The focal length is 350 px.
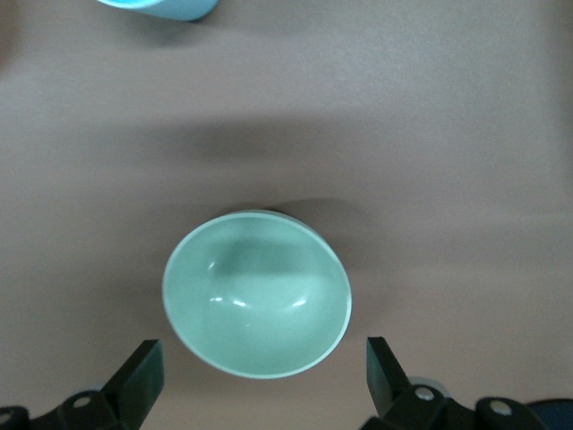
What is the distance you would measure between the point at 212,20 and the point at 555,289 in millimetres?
341

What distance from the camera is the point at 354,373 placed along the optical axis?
1.060ft

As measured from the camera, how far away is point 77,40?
252 millimetres

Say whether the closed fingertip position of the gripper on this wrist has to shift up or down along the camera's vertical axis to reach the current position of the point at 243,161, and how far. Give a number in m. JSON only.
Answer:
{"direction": "up", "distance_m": 0.102}

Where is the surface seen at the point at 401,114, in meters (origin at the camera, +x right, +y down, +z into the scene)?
(0.082, -0.074, 0.251)

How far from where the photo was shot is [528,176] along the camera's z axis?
25.8 centimetres

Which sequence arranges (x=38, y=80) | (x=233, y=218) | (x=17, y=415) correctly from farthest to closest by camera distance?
(x=38, y=80), (x=233, y=218), (x=17, y=415)

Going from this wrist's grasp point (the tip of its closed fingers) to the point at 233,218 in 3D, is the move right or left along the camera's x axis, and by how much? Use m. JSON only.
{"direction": "left", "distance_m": 0.028}

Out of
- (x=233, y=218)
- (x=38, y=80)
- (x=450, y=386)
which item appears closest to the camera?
(x=233, y=218)

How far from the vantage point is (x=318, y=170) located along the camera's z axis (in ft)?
0.881

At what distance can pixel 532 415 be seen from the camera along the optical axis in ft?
0.307

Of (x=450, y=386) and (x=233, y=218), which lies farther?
(x=450, y=386)

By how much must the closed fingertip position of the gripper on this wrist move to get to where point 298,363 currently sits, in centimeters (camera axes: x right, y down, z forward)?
(1.8, 5.3, 10.2)

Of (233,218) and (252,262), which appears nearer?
(233,218)

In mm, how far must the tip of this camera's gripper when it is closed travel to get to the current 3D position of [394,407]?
77

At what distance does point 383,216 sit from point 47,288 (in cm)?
31.1

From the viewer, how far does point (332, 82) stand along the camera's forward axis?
248mm

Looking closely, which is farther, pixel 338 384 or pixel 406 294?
pixel 338 384

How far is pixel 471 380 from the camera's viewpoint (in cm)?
31.6

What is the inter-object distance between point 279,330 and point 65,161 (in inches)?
8.84

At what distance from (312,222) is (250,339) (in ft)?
0.367

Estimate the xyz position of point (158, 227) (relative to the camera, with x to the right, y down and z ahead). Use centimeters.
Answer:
(-11.0, 0.9, 29.3)

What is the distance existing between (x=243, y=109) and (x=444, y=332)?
254mm

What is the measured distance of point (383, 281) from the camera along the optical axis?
0.960ft

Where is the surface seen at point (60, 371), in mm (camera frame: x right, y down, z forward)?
(-232, 158, 349)

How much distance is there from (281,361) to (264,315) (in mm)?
40

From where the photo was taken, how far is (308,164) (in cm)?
26.8
